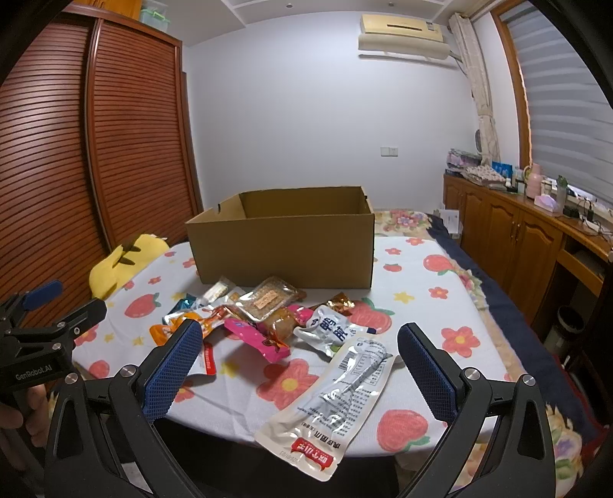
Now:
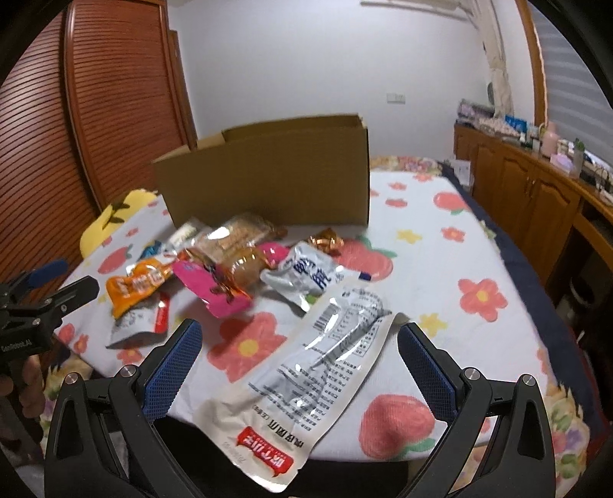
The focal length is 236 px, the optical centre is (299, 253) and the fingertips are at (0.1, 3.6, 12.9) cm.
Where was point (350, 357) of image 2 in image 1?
[366, 386]
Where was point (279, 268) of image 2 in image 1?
[307, 325]
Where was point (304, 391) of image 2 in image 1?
[338, 410]
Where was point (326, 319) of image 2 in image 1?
[347, 361]
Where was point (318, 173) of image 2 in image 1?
[334, 249]
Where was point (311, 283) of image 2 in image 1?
[333, 337]
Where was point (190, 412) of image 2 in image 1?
[248, 434]
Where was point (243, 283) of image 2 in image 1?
[283, 337]
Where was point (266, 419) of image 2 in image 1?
[312, 430]
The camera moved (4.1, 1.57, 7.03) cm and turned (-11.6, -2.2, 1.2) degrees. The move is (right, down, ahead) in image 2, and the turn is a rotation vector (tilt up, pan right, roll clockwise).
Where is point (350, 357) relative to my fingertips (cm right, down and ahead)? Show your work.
In image 1: (366, 386)
Lens distortion: too large to triangulate
Estimated depth: about 14.2 cm
Right of the camera: about 3.3 cm
Down from the camera: about 6.8 cm
From the fingertips = (right, down, depth) - fingertips = (3.3, 6.8, 14.2) - (0.1, 3.6, 12.9) = (3.2, 3.2, 1.3) cm
Between the fingers? no
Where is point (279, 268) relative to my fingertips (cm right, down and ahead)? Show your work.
In image 1: (307, 325)
Lens distortion: small
With the camera's turn undone = (307, 325) rotated by (11.6, 2.2, -1.2) degrees = (317, 275)
Shift in x = 317 - 279 = 38 px
Pixels from centre = 317 - 299 = 18 px
Depth = (focal length * move right - pixels from centre * move ahead) / shift = (236 * 4.1 - 18 * 7.03) / 38 = (967.6 - 126.54) / 38 = 841.06 / 38 = 22.1 cm
Right of the camera = (x - centre x) * depth / focal length = (279 - 299) * 22.1 / 236 = -1.9 cm
Down from the camera = (y - centre y) * depth / focal length = (268 - 253) * 22.1 / 236 = 1.4 cm
From the fingertips = (right, down, depth) - fingertips = (-1.9, 1.4, 22.1) - (0.1, 3.6, 12.9) = (-2.0, -2.2, 9.2) cm
Between the fingers? no
